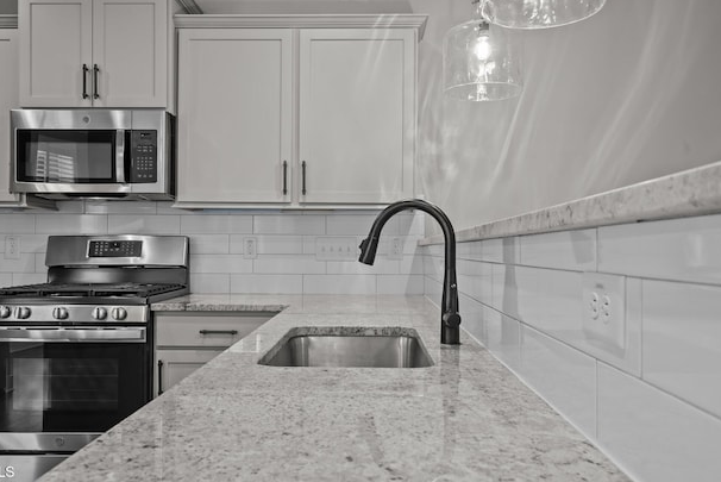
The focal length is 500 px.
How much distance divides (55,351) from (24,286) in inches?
24.3

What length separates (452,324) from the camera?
3.79 ft

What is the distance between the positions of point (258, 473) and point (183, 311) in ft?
5.93

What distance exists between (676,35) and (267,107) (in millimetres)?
1701

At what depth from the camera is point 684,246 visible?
39cm

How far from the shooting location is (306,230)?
271 cm

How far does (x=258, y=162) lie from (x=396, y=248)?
866mm

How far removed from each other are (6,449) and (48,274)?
0.94 metres

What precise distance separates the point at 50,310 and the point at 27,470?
2.17ft

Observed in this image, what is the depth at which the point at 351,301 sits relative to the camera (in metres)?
2.38

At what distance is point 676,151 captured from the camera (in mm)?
1741

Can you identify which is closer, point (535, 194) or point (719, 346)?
point (719, 346)

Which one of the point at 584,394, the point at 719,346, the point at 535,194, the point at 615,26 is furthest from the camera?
the point at 535,194

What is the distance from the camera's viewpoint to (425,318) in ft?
5.69

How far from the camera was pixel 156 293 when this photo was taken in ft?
7.36

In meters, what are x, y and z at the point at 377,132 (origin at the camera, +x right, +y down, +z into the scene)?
(0.08, -0.52, 2.39)

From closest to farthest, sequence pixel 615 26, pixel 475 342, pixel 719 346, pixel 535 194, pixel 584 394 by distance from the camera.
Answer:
pixel 719 346 → pixel 584 394 → pixel 475 342 → pixel 615 26 → pixel 535 194

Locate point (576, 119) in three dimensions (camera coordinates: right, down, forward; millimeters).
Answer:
(962, -541, 2228)

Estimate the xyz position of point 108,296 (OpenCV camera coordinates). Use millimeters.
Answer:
(-1068, 237, 2103)

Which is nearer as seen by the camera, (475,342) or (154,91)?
(475,342)

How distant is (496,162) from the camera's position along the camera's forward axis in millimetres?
2659

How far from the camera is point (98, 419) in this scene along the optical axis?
2.05m
